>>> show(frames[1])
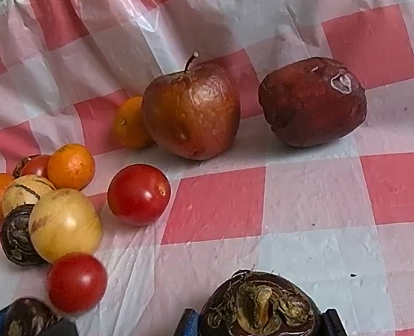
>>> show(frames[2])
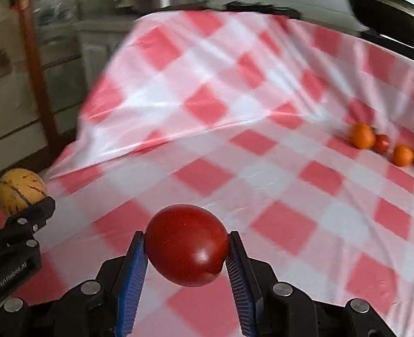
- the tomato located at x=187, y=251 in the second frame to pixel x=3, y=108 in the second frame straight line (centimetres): 301.3
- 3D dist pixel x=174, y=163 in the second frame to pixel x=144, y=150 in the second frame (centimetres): 5.0
